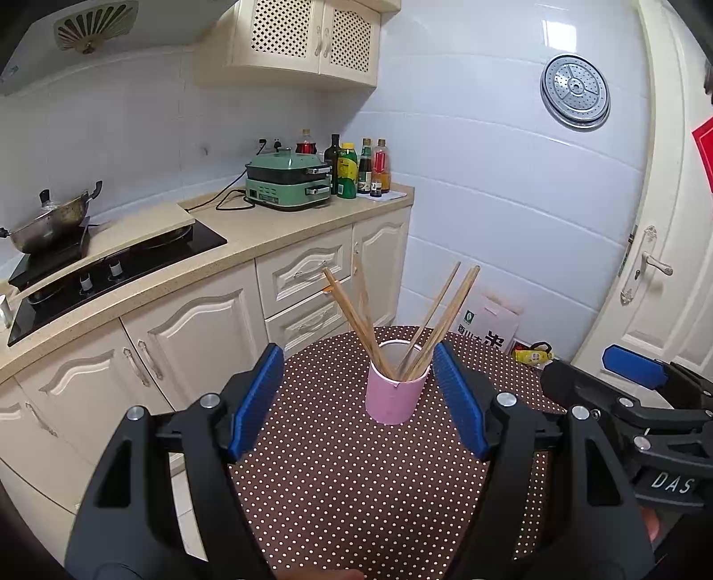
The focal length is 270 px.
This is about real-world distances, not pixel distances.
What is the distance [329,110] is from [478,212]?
949mm

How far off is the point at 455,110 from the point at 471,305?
0.791 metres

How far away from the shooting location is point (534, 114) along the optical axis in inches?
28.25

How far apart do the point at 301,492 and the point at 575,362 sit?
0.913 m

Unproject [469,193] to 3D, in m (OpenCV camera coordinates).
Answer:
(0.455, -0.339, 1.022)

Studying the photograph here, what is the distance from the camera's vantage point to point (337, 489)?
0.268 m

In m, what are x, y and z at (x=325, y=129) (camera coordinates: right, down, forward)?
(-0.175, -0.797, 1.334)

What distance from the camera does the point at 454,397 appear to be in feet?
0.296

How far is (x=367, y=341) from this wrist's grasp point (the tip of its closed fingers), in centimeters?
19.8

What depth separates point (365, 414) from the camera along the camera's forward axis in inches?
14.84

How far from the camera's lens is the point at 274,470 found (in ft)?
0.928

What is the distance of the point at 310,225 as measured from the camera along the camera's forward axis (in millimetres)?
812

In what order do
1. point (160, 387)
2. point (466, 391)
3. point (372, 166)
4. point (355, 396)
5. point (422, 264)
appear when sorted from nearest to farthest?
1. point (466, 391)
2. point (355, 396)
3. point (160, 387)
4. point (372, 166)
5. point (422, 264)

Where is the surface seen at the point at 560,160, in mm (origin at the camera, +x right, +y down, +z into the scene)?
(729, -417, 722)

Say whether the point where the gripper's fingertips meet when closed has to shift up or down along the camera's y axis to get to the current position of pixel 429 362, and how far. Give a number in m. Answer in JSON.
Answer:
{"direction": "down", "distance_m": 0.074}

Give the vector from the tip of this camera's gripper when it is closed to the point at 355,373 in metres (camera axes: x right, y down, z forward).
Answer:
(-0.003, 0.128, 0.315)

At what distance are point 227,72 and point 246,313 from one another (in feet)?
2.654

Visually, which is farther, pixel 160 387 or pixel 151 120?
pixel 151 120

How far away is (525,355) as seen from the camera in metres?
0.989

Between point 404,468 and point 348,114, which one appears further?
point 348,114

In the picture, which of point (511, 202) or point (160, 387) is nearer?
point (160, 387)

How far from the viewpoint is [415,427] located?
14.02 inches

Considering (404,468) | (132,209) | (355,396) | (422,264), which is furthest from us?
(422,264)

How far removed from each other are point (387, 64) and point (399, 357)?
125.7 centimetres

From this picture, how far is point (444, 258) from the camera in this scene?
3.965 ft

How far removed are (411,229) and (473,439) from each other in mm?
1252

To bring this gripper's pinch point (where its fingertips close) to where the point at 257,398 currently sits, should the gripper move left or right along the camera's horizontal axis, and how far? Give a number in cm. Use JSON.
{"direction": "left", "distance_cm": 3.4}
